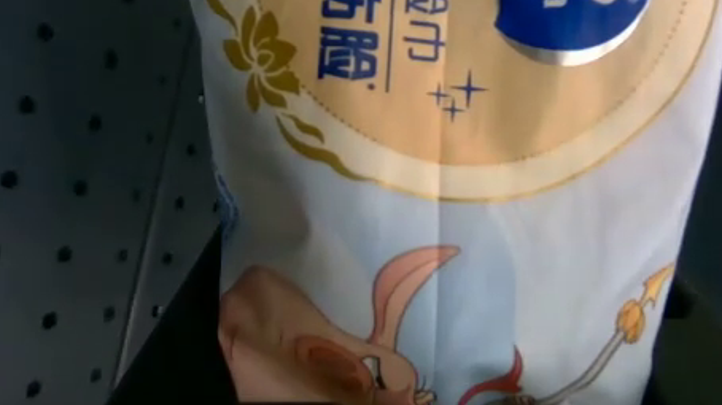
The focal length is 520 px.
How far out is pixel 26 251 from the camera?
0.625 feet

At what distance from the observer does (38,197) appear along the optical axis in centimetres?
19.1

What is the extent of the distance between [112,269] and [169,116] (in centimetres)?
6.9

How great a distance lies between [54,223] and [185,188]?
2.38 inches

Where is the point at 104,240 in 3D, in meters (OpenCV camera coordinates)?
(-0.104, 0.015, 0.216)

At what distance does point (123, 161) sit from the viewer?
21.8 centimetres

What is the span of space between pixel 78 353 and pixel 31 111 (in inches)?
3.81

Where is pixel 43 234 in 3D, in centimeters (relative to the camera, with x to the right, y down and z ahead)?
(-11.5, 1.1, 19.5)

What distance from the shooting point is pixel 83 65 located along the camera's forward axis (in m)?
0.196

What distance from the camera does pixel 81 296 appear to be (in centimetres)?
21.2

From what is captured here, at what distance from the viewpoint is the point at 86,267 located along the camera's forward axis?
0.695ft

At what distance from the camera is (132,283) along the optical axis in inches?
9.16

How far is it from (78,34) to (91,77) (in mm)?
16

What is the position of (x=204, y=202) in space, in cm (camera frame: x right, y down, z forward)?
(-7.6, 0.0, 25.9)

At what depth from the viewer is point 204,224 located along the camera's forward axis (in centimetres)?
26.2

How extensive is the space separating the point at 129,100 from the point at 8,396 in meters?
0.117

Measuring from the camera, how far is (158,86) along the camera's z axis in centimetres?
22.5

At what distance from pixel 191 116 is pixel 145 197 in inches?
1.67
